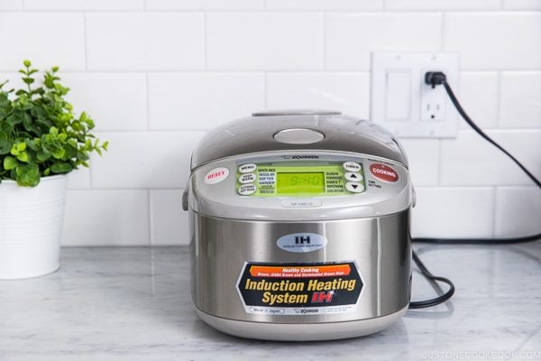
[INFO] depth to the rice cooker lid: 1.2 metres
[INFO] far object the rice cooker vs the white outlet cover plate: the white outlet cover plate
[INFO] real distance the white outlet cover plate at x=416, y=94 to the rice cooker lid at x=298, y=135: 0.4 metres
